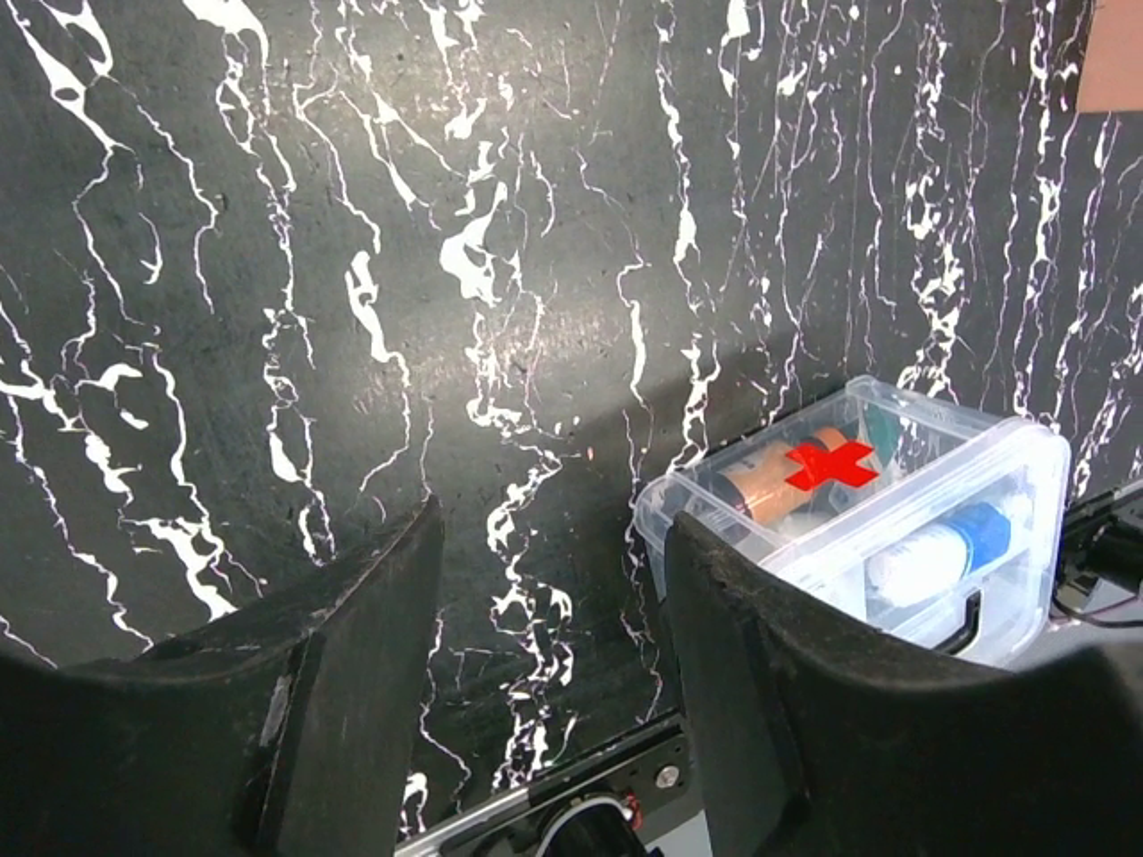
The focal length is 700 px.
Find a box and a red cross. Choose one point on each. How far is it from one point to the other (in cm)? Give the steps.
Box: at (911, 507), depth ≈ 35.1 cm
Red cross: at (824, 465), depth ≈ 41.1 cm
Offset in the image plane ≈ 2.9 cm
Depth offset = 41.1 − 35.1 = 6.0 cm
Straight-line distance = √(offset in the image plane² + depth offset²) = √(2.9² + 6.0²) = 6.7 cm
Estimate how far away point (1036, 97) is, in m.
0.468
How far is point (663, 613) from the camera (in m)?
0.481
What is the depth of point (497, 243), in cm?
34.3
